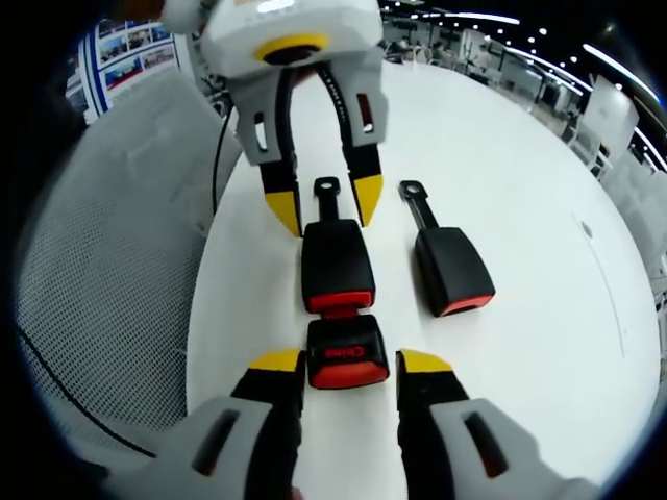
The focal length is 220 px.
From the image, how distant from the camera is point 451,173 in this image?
25.8cm

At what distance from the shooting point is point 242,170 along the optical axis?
10.32 inches

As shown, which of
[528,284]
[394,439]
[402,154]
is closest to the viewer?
[394,439]

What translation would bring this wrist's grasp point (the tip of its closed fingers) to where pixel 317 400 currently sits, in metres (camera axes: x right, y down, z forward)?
(-0.020, 0.038, 0.002)

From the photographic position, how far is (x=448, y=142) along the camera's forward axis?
310mm

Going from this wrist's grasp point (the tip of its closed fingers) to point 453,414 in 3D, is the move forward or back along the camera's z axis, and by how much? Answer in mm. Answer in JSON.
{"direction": "back", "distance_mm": 73}

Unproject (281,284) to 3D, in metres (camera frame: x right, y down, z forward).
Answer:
(-0.048, 0.024, 0.175)

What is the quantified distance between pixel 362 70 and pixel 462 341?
205 millimetres

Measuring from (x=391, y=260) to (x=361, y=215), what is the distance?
0.158ft

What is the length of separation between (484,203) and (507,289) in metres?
0.116

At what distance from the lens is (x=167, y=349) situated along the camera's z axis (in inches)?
5.54

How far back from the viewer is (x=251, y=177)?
25.2 cm

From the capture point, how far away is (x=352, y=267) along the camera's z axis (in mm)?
149

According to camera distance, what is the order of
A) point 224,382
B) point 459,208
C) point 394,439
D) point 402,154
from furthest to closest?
point 402,154
point 459,208
point 224,382
point 394,439

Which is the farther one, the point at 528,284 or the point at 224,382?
the point at 528,284

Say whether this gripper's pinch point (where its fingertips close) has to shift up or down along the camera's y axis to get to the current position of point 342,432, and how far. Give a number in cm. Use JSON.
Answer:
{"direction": "down", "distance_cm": 5.9}

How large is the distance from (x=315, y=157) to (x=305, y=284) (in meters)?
0.197

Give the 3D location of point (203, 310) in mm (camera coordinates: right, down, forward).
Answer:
(-118, 48, 160)

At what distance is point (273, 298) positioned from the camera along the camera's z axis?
0.553 ft

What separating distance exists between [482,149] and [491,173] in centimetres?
8.1

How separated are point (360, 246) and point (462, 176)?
0.679 ft

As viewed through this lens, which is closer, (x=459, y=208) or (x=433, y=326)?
(x=433, y=326)

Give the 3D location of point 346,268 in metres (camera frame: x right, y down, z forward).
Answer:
(0.004, 0.009, 0.148)

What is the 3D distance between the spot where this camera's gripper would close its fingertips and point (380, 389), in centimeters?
4.0

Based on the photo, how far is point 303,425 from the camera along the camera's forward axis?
0.383 feet

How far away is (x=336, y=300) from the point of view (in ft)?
0.468

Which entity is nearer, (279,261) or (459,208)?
(279,261)
